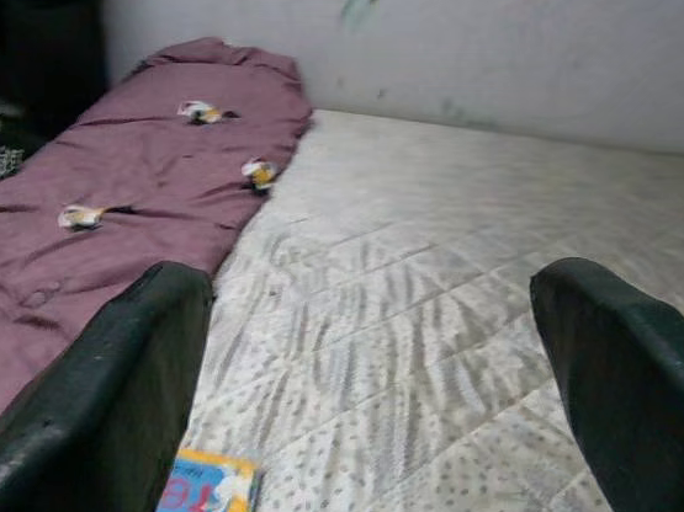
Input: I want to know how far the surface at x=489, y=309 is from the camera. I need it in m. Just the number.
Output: 0.725
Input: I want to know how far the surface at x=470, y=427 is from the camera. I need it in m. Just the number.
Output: 0.550
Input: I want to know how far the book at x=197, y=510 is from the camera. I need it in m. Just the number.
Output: 0.437
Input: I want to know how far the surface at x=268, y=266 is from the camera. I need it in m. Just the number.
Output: 0.761
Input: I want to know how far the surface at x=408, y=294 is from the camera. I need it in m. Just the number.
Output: 0.736
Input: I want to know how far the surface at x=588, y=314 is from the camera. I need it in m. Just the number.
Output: 0.083
